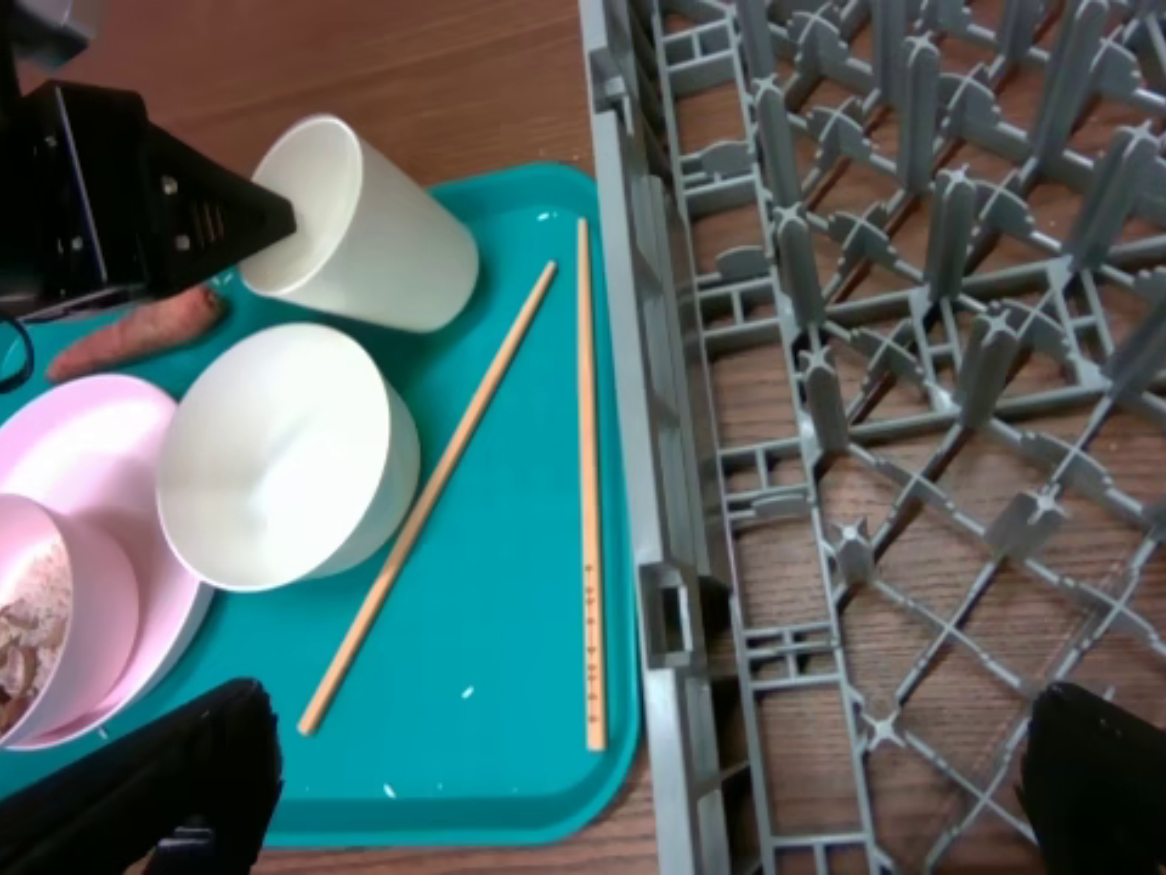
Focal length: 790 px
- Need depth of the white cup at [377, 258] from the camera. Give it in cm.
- Roughly 32.4 cm.
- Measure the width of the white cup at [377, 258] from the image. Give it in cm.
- Roughly 8.3 cm.
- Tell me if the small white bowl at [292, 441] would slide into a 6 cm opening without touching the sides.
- No.
